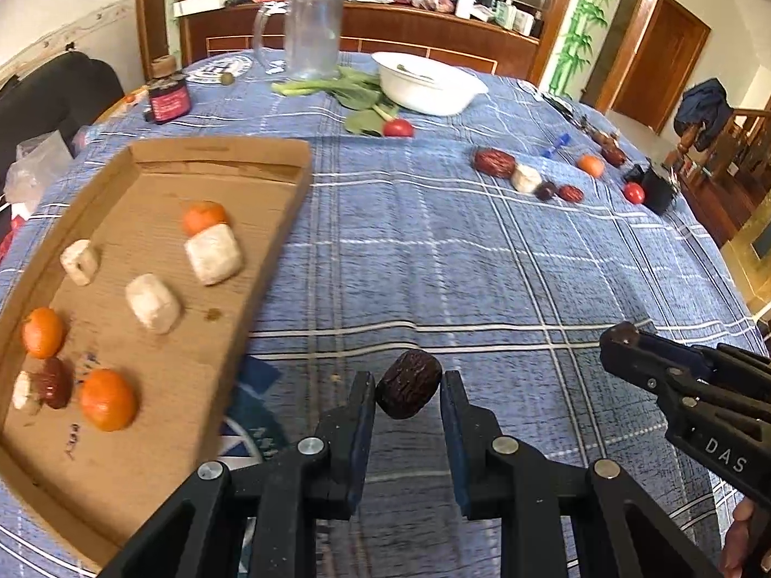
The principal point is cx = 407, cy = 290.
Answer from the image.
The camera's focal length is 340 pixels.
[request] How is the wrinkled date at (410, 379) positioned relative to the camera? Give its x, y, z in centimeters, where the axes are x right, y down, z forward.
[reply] (0.1, 3.1, 11.8)
